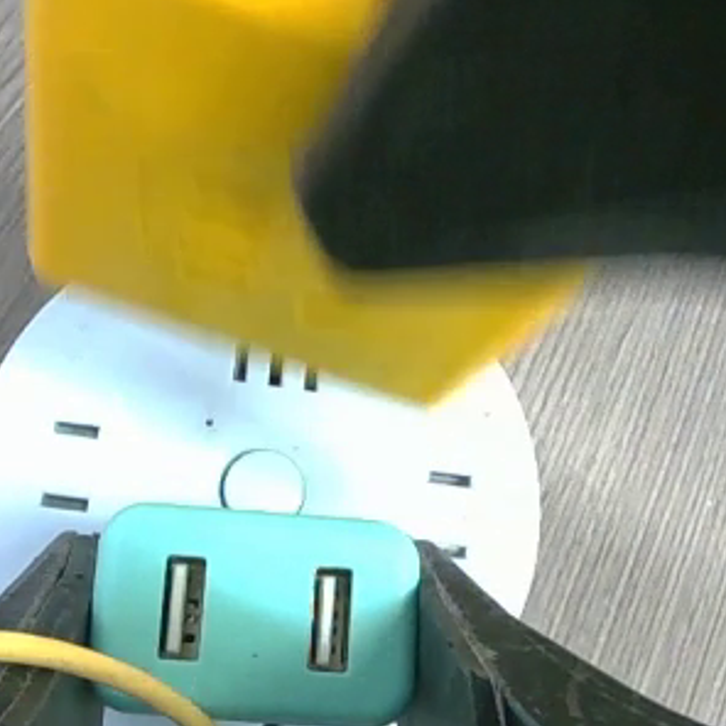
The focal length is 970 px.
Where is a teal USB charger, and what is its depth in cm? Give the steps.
Position in the image: (278, 619)
Endpoints: (247, 719), (263, 513)
Apparent span = √((263 − 247)² + (719 − 513)²) = 207 px
True span ≈ 2.5 cm
Distance from the camera = focal length × true span ÷ apparent span = 970 × 2.5 ÷ 207 = 11.7 cm
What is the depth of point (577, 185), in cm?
6.9
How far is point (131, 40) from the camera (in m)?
0.075
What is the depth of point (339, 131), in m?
0.073
